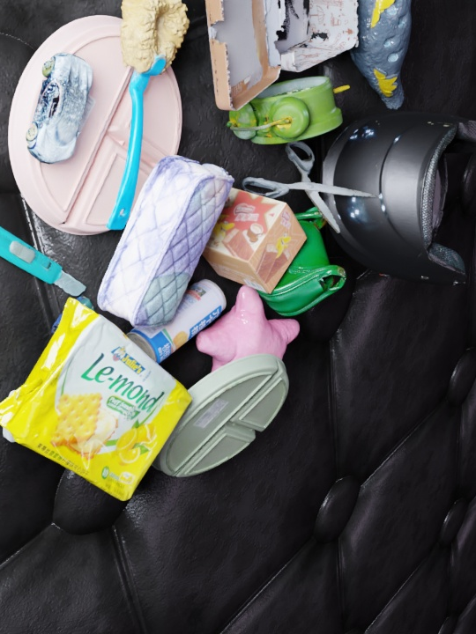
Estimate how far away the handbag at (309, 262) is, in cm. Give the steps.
Edge pixels: (320, 212), (274, 311)
Actual span ≈ 14.6 cm
Span in the image = √((320 - 274)² + (311 - 212)²) = 109 px
Focal length ≈ 810 px
Distance = focal length · actual span / span in the image = 810 · 14.6 / 109 = 108.5 cm
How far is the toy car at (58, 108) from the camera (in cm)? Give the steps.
Edge pixels: (73, 54), (46, 163)
Actual span ≈ 10.7 cm
Span in the image = √((73 - 46)² + (163 - 54)²) = 112 px
Distance = focal length · actual span / span in the image = 810 · 10.7 / 112 = 77.4 cm
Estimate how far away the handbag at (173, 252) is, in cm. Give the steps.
Edge pixels: (208, 164), (133, 327)
Actual span ≈ 20.1 cm
Span in the image = √((208 - 133)² + (327 - 164)²) = 179 px
Distance = focal length · actual span / span in the image = 810 · 20.1 / 179 = 91.0 cm
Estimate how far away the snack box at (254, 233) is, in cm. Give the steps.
Edge pixels: (275, 199), (240, 283)
Actual span ≈ 11.8 cm
Span in the image = √((275 - 240)² + (283 - 199)²) = 91 px
Distance = focal length · actual span / span in the image = 810 · 11.8 / 91 = 105.0 cm
